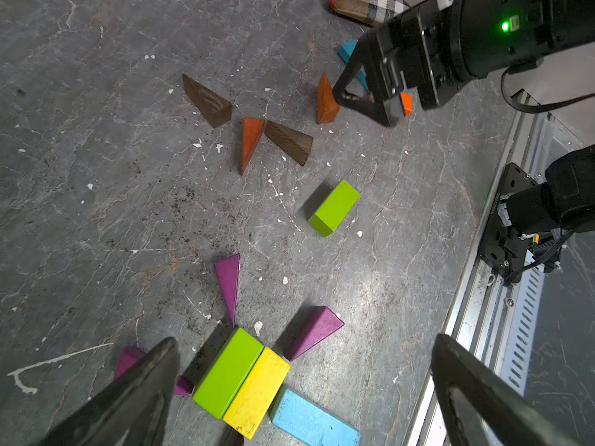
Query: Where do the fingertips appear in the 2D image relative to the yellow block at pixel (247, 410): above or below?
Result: above
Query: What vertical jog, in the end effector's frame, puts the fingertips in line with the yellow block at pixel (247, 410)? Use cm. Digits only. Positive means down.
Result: +15
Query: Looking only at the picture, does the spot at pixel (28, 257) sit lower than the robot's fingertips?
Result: no
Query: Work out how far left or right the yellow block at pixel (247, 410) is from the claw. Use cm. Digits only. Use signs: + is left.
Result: +5
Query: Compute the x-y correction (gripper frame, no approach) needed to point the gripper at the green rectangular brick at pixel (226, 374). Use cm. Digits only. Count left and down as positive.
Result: (+7, +13)
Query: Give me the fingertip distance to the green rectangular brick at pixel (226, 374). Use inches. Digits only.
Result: 6
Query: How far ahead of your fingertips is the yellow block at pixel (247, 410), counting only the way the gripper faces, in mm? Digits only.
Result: 56
